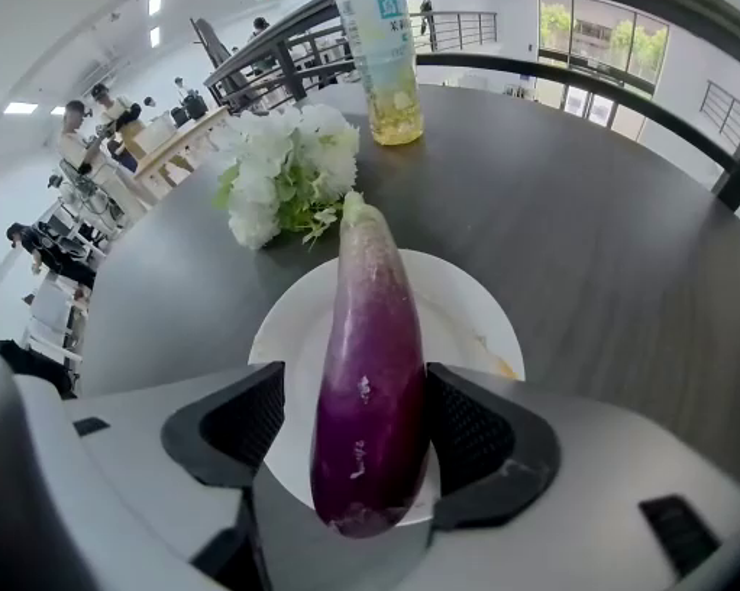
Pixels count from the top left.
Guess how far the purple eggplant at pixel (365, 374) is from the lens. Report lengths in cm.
7.3 centimeters
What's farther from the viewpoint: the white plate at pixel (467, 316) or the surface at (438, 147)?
the surface at (438, 147)
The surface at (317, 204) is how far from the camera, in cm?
17.2 centimeters
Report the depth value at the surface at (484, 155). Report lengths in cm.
18.6 centimeters
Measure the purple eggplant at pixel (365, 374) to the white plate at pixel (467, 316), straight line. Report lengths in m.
0.072 meters
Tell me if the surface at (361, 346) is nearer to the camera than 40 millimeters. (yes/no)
no
